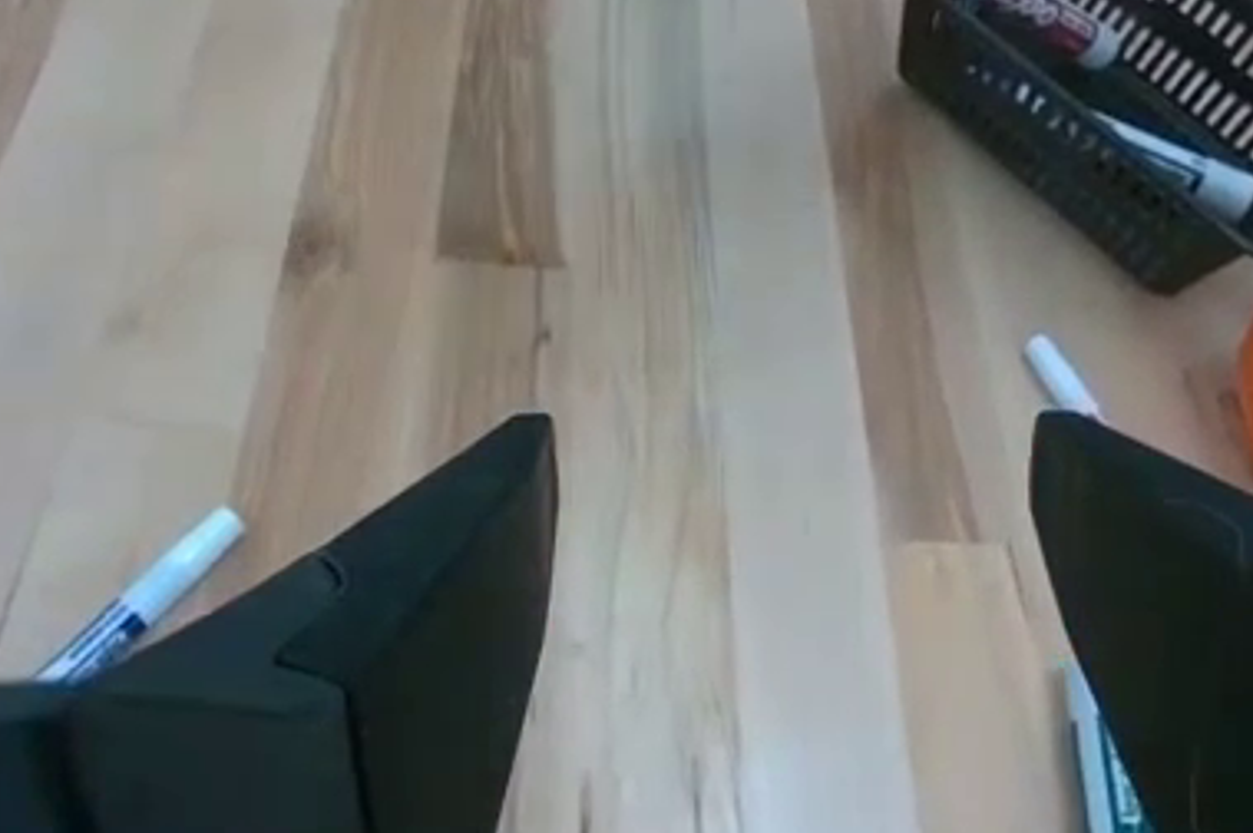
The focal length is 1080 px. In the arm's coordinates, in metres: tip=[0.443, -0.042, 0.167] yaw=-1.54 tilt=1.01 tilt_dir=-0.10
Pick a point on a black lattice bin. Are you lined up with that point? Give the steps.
Black lattice bin: at (1228, 80)
Where the gripper would land, going straight down: (577, 791)
Error right in the picture ≈ 0.229 m
Error up in the picture ≈ 0.251 m
Picture right, in the arm's axes = (cos(yaw), sin(yaw)) = (cos(-1.54), sin(-1.54)) = (0.031, -1.000)
Picture up, in the arm's axes = (-sin(yaw), cos(yaw)) = (1.000, 0.031)
Move = error right · picture right + error up · picture up = 0.229 · (0.031, -1.000) + 0.251 · (1.000, 0.031) = (0.258, -0.221) m
Target = tip + move = (0.443, -0.042) + (0.258, -0.221) = (0.701, -0.263) m
Distance to move = √(0.258² + (-0.221)²) = 0.340 m
Lined up (within 0.02 m)? 0.340 ≥ 0.02, so no
